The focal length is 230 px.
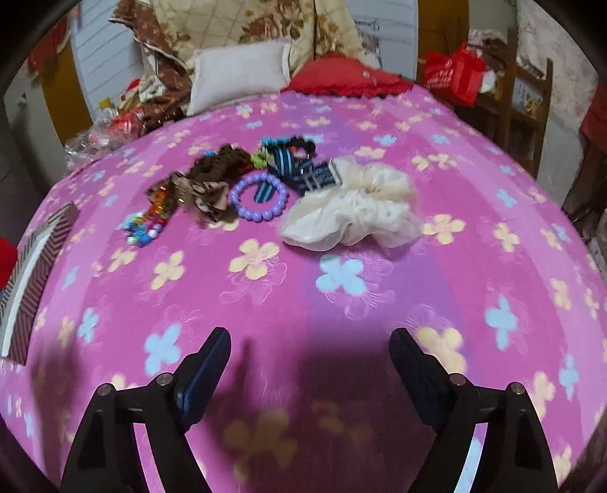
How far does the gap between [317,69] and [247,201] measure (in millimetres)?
663

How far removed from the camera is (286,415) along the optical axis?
114 mm

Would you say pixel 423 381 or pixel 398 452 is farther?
pixel 398 452

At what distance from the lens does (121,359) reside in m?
0.136

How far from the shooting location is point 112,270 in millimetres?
195

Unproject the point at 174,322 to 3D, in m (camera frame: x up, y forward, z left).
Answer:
(-0.041, 0.155, 0.100)

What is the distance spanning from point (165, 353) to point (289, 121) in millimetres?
431

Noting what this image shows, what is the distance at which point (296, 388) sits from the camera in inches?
4.89

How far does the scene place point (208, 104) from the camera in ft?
2.215

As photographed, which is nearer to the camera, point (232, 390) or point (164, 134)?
point (232, 390)

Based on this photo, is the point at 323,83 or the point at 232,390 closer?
the point at 232,390

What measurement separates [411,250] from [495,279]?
0.084 m

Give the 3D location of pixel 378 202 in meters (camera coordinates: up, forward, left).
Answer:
(0.051, 0.168, -0.056)

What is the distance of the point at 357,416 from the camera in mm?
111

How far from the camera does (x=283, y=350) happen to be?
5.49 inches

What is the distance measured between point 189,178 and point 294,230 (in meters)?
0.157

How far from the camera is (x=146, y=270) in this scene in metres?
0.189
